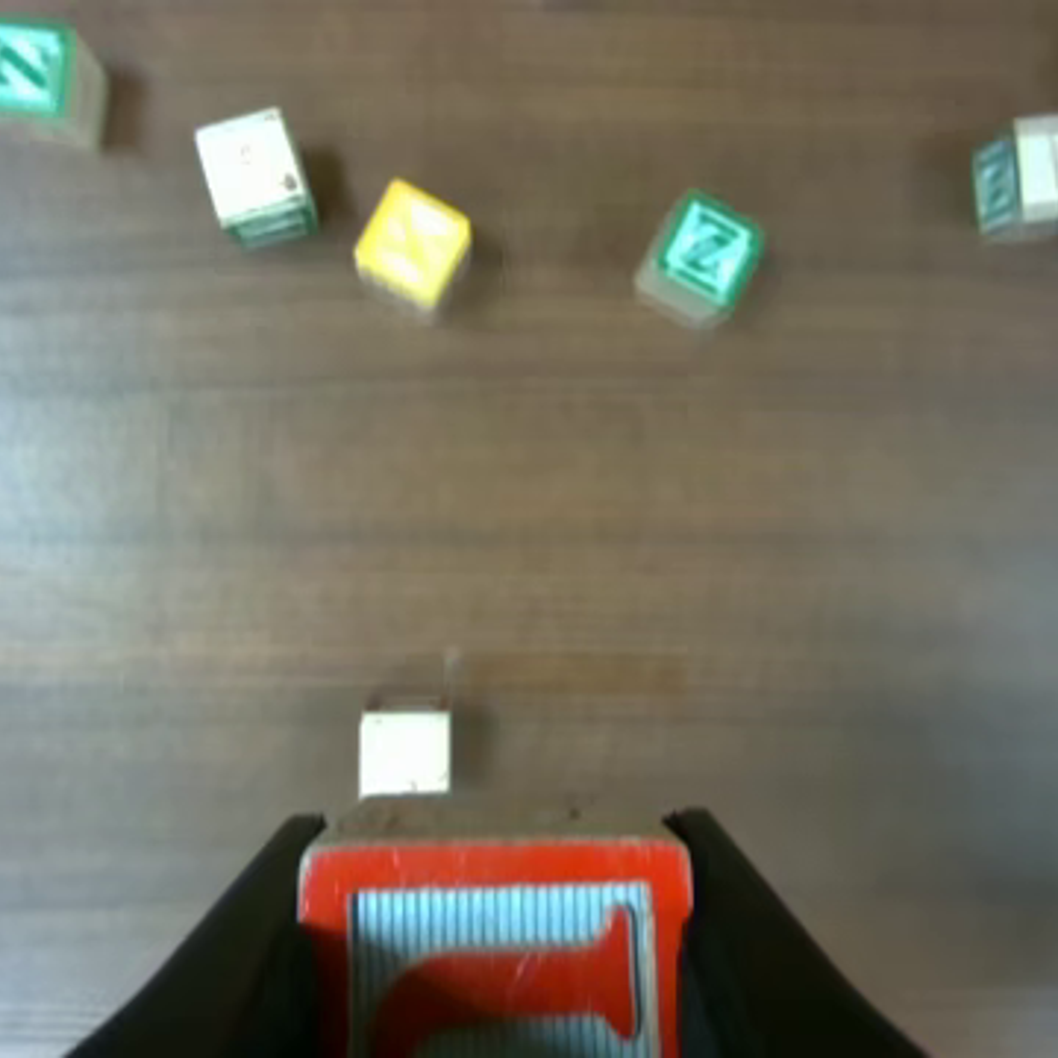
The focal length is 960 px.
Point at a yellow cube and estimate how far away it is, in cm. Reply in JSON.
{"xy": [418, 236], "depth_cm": 31.4}
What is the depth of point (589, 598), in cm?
34.9
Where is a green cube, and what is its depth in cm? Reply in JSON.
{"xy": [706, 251], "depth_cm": 32.2}
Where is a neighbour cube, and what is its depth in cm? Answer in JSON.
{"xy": [248, 151], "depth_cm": 31.2}
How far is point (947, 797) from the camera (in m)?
0.355
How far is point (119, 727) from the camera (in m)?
0.342
